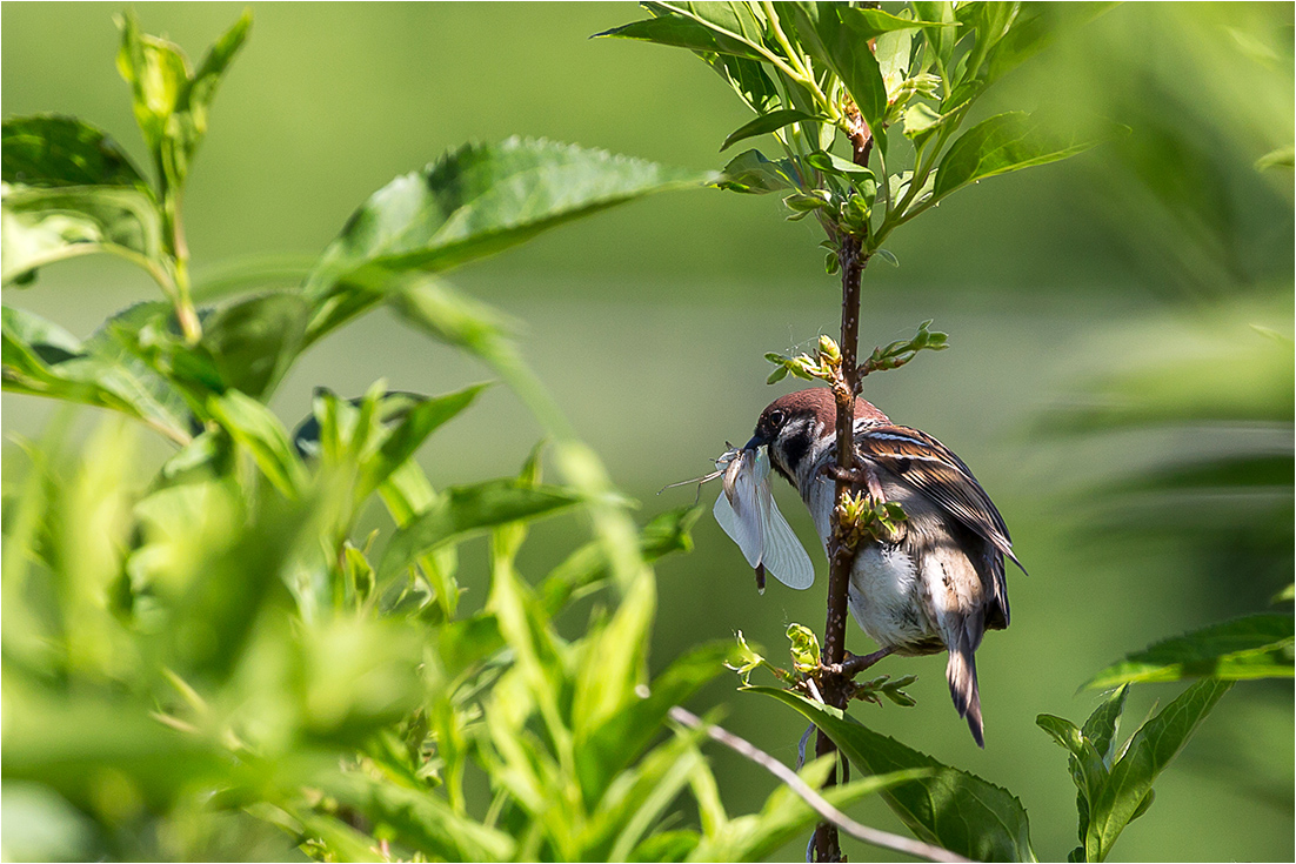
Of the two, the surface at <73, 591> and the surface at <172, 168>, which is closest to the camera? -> surface at <73, 591>
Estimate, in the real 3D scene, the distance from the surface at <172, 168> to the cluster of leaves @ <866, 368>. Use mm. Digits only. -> 189
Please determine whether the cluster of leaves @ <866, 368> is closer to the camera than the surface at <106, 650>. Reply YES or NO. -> NO.
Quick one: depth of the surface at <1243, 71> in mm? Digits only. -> 366
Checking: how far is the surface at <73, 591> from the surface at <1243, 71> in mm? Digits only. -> 285
